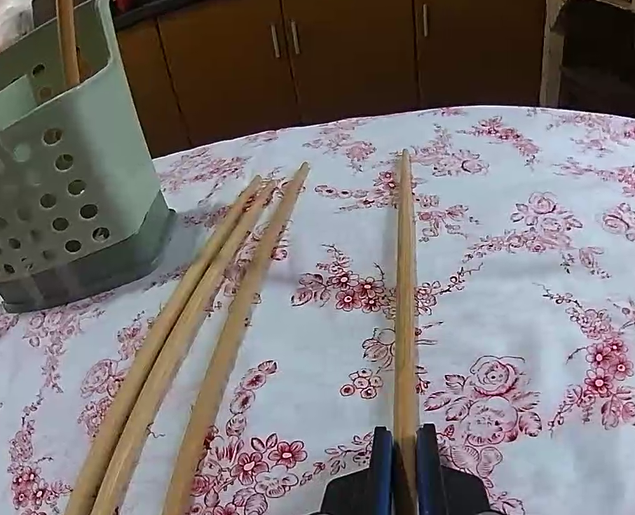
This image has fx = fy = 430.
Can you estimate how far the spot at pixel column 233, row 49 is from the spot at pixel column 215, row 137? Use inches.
Approximately 12.4 in.
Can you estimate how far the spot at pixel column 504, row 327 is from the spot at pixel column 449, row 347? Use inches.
Approximately 0.9 in.
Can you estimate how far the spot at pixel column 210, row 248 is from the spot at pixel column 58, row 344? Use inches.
Approximately 3.8 in.
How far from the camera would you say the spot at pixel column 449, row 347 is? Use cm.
Close to 14.9 cm.
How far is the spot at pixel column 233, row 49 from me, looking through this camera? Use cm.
122.0 cm, roughly.
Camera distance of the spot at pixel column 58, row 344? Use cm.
Around 19.5 cm.
